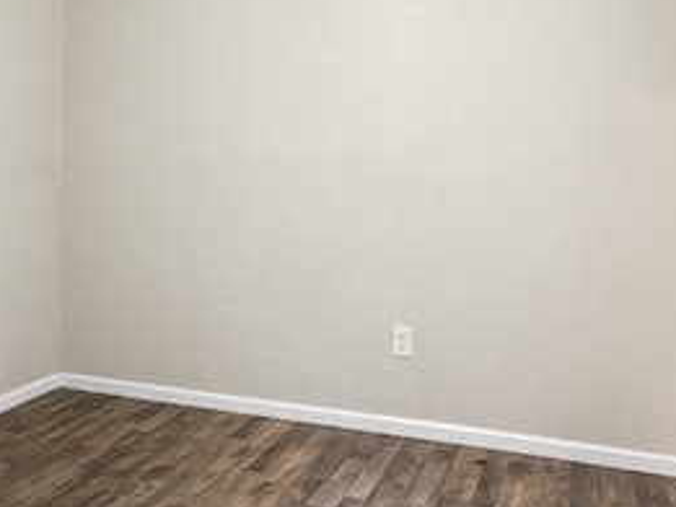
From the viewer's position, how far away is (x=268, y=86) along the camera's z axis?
3940 mm

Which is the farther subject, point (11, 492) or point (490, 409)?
point (490, 409)

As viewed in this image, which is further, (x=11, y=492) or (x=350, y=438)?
(x=350, y=438)

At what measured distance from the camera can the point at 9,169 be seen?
3872mm

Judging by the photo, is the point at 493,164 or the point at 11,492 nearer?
the point at 11,492

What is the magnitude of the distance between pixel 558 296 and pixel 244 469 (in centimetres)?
139

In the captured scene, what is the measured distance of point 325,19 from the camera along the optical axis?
12.6 ft

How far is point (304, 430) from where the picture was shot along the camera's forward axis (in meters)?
3.94

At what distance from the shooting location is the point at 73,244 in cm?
431

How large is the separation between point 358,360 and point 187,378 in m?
0.84

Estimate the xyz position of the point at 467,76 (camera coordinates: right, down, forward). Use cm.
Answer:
(52, -73, 368)

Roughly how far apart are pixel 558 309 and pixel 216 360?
1.51m

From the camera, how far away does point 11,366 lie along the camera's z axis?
3999 mm

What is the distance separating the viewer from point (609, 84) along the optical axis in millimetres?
3548

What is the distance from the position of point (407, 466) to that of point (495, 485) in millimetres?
325

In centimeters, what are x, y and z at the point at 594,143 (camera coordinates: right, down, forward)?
(97, -44, 360)

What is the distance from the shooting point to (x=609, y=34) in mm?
3527

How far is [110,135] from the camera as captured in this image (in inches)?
165

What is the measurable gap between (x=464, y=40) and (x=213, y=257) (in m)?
1.48

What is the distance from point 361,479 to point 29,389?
1.70m

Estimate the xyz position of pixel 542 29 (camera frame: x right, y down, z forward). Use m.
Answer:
(0.80, -0.90, 3.59)
